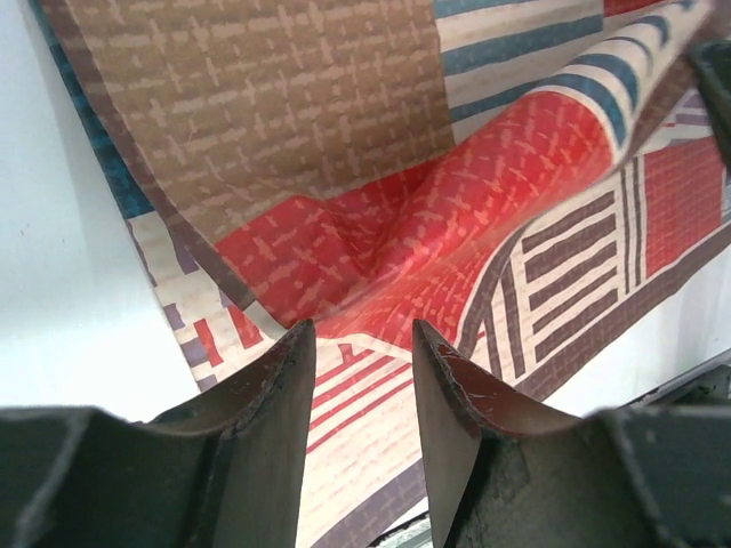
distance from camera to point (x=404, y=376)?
25.3 centimetres
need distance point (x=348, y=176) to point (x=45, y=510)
19.0 centimetres
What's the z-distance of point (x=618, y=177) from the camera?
34.2 centimetres
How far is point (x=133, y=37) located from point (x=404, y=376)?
20.1 centimetres
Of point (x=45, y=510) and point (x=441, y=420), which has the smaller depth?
Point (x=45, y=510)
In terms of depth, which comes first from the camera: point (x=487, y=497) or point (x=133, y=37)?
Point (x=487, y=497)
